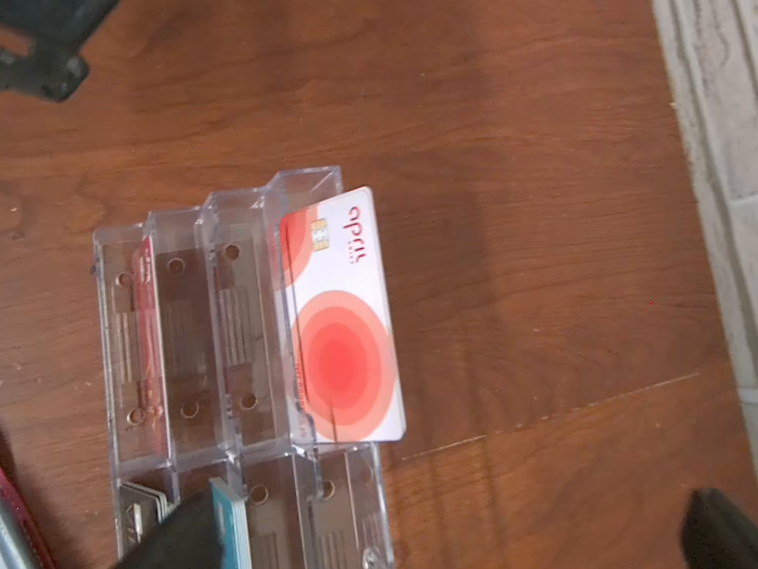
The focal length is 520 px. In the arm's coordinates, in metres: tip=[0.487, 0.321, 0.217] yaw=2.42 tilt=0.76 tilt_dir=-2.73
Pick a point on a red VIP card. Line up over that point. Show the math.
Red VIP card: pixel (329, 233)
Where the gripper would land: (336, 428)
Error right in the image ≈ -0.006 m
Error up in the image ≈ 0.068 m
Image right, in the arm's axes = (cos(yaw), sin(yaw)) = (cos(2.42), sin(2.42)) = (-0.751, 0.661)
Image up, in the arm's axes = (-sin(yaw), cos(yaw)) = (-0.661, -0.751)
Move = error right × image right + error up × image up = -0.006 × (-0.751, 0.661) + 0.068 × (-0.661, -0.751) = (-0.040, -0.055) m
Goal = tip + move = (0.487, 0.321) + (-0.040, -0.055) = (0.447, 0.266) m
Distance to move = √((-0.040)² + (-0.055)²) = 0.068 m
Lined up to begin with (within 0.02 m)? 0.068 ≥ 0.02, so no
